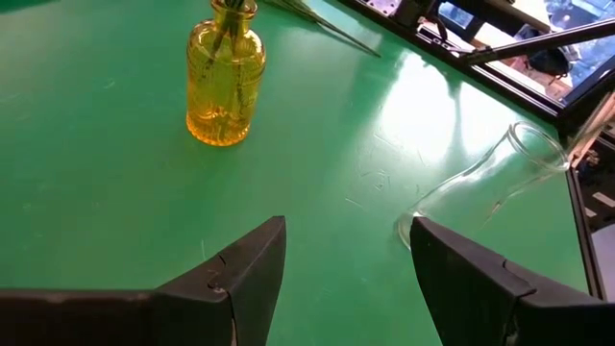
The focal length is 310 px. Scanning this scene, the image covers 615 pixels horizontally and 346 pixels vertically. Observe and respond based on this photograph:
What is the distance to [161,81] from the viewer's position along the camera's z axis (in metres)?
0.35

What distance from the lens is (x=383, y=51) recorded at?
1.933 feet

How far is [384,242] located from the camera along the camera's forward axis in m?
0.33

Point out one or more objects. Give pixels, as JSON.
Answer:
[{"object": "small amber glass bottle", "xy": [224, 74]}]

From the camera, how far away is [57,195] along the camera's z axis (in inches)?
9.56

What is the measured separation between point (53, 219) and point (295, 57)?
0.36m

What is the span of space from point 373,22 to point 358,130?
34.9 centimetres

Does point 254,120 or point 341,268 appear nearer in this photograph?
point 341,268

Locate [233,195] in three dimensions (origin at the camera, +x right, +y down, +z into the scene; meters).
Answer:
(-0.074, 0.019, 0.297)

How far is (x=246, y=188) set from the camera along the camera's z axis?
0.31 metres

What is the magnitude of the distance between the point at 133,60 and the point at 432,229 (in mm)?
387

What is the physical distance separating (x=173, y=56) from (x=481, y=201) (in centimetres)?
37.5

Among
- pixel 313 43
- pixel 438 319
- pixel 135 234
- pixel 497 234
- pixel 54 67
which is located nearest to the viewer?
pixel 438 319

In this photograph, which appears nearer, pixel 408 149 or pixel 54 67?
pixel 54 67

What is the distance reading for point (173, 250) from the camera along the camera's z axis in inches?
9.83

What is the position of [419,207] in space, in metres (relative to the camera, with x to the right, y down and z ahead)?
(0.126, 0.036, 0.358)

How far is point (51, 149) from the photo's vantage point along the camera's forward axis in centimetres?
26.3

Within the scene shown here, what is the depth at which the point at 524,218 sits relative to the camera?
434 mm
